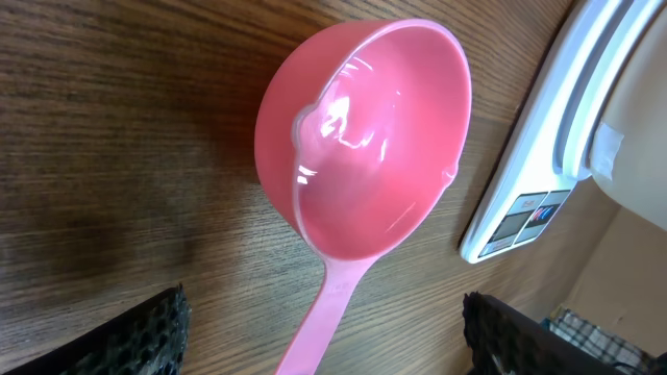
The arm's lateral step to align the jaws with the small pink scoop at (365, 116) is 0.5 in to the right.
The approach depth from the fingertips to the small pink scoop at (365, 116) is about 2.2 in.
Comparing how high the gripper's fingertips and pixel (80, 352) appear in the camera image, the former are higher.
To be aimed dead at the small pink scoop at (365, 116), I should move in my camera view up.
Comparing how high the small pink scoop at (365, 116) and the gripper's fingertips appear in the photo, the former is higher.
